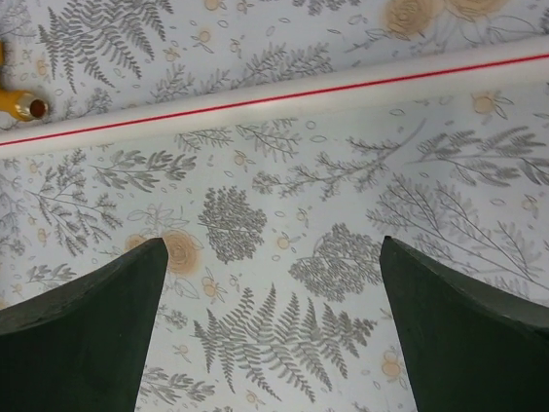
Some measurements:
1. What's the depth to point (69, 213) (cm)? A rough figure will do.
roughly 36 cm
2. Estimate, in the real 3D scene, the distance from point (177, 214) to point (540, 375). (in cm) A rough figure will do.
roughly 29 cm
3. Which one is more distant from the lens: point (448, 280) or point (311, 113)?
point (311, 113)
